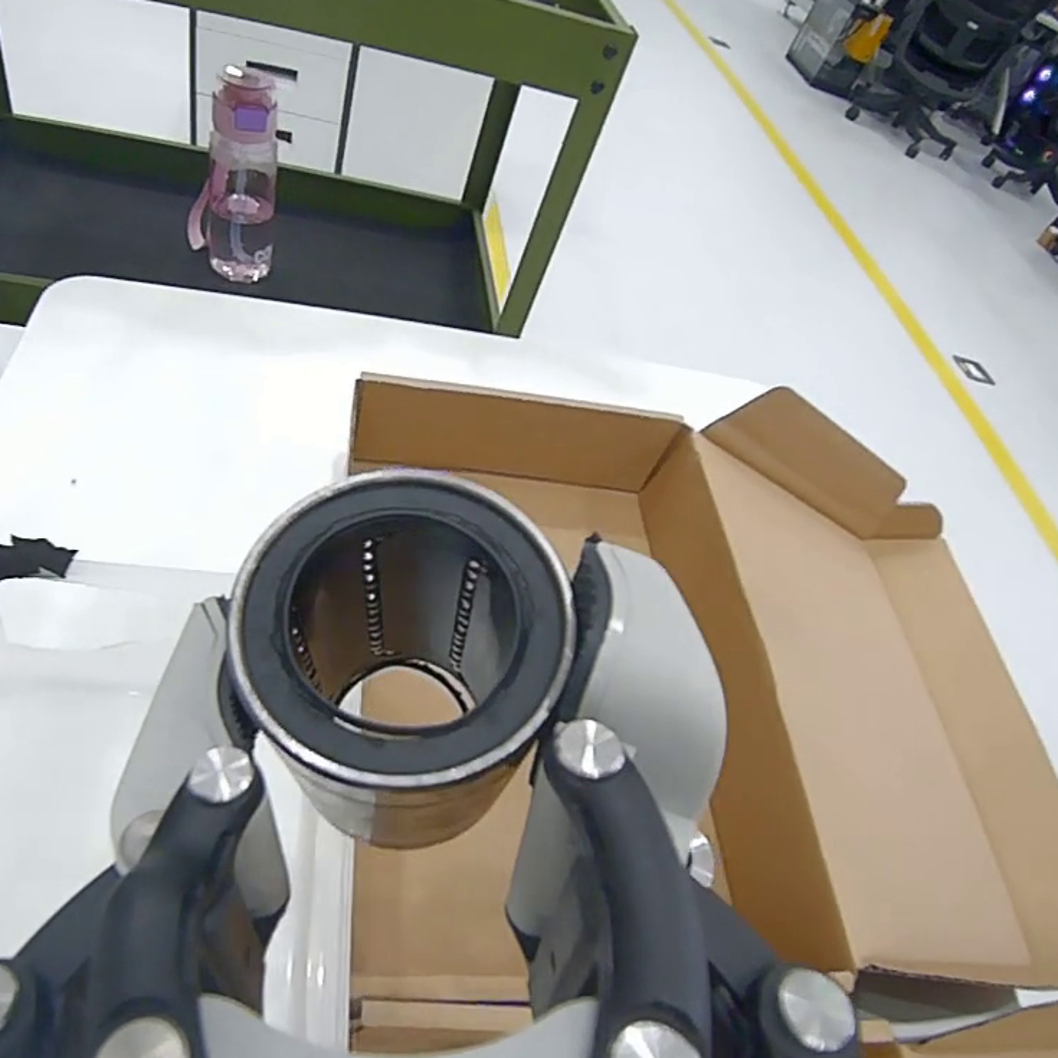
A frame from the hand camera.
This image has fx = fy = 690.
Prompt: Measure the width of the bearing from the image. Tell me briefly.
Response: About 2.1 inches.

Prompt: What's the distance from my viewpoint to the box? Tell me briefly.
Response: It's about 13.5 inches away.

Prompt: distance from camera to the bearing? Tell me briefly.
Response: Maybe 3.8 inches.

